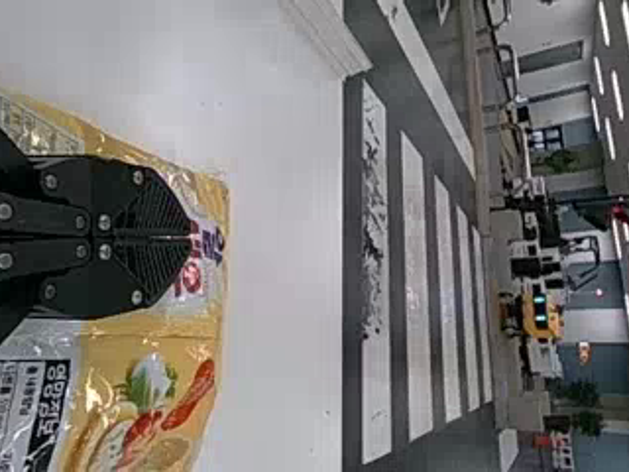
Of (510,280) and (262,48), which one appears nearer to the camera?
(262,48)

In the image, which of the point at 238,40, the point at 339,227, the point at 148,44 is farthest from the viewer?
the point at 339,227

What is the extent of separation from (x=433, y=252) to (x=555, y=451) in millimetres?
10617

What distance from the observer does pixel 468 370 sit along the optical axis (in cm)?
445.2

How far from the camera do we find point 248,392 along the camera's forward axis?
1.138 feet

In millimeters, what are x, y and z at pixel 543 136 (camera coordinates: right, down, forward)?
(7010, -3040, 12831)

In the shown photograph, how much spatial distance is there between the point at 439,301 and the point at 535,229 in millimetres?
5511

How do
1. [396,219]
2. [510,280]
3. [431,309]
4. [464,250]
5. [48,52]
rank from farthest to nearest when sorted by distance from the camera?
[510,280] > [464,250] > [431,309] > [396,219] > [48,52]

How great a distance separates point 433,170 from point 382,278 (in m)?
1.86

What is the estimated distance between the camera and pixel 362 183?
99.56 inches

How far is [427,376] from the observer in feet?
10.48

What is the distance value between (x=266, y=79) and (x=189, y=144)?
0.457 ft

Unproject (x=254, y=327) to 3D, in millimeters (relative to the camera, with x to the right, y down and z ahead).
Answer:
(-50, 77, 363)

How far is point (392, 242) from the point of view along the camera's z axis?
9.414ft

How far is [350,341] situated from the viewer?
2183mm

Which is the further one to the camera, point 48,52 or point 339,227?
point 339,227

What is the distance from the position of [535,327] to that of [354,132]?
197.32 inches

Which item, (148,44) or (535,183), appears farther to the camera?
(535,183)

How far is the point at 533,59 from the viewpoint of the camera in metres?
11.17

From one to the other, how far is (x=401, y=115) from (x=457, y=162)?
209.3 cm

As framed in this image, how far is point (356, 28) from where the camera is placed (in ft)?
9.04

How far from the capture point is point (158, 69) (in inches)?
11.94

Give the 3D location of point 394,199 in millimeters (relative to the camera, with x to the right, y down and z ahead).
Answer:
(561, -256, 2992)
